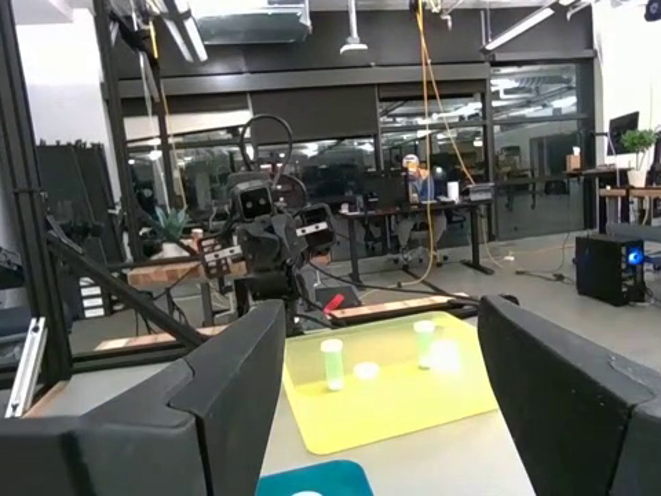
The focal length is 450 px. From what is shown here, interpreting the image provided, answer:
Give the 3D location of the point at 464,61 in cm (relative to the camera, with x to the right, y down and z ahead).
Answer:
(138.4, -191.8, 454.0)

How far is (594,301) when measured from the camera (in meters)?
3.225

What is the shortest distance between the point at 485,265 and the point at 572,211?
134.4 centimetres

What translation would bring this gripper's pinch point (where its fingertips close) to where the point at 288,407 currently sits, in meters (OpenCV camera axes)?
(-0.066, 0.179, 0.449)

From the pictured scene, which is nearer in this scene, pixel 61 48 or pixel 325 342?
pixel 325 342

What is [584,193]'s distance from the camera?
4934mm

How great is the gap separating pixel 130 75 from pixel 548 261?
4.120 m

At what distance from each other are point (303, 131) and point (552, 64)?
110.67 inches

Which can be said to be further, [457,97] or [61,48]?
[457,97]

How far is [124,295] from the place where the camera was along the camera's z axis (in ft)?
2.359

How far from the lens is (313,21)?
4264mm

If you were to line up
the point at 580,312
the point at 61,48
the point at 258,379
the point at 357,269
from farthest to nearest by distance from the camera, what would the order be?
the point at 357,269
the point at 61,48
the point at 580,312
the point at 258,379

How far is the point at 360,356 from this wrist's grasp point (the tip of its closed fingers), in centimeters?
53.3

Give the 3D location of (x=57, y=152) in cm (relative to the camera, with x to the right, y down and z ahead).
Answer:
(-190.0, -66.6, 318.3)

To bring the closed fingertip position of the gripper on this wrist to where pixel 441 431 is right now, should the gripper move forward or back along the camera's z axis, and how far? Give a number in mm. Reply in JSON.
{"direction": "forward", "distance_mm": 356}

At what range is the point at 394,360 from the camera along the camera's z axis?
0.633 metres

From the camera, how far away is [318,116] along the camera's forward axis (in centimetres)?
436.1

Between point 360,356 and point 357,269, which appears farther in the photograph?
point 357,269

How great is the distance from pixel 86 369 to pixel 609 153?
13.369 feet

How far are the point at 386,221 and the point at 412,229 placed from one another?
0.908 feet

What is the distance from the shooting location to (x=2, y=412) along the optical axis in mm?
635

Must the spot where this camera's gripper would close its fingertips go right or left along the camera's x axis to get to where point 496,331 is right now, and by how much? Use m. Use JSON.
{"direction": "right", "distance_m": 0.020}

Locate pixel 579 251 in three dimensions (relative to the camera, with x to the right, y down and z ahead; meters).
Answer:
(1.898, 0.027, 3.338)

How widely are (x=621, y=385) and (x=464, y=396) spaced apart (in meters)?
0.486

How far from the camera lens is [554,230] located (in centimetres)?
493.6

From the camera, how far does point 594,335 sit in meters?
2.621

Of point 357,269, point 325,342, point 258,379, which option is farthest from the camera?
point 357,269
